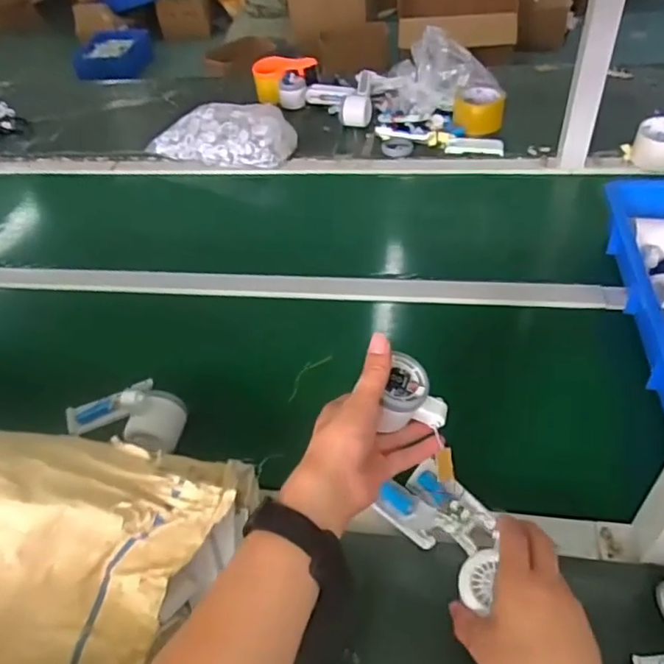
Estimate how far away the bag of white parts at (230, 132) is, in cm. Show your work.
Endpoints: (150, 142), (297, 146)
Real size ≈ 29.4 cm
Apparent size = √((297 − 150)² + (146 − 142)²) = 147 px
Focal length ≈ 570 px
Depth = focal length × real size ÷ apparent size = 570 × 29.4 ÷ 147 = 114.0 cm
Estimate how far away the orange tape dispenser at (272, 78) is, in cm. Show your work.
Endpoints: (260, 102), (306, 57)
Real size ≈ 14.8 cm
Apparent size = √((306 − 260)² + (102 − 57)²) = 64 px
Depth = focal length × real size ÷ apparent size = 570 × 14.8 ÷ 64 = 131.8 cm
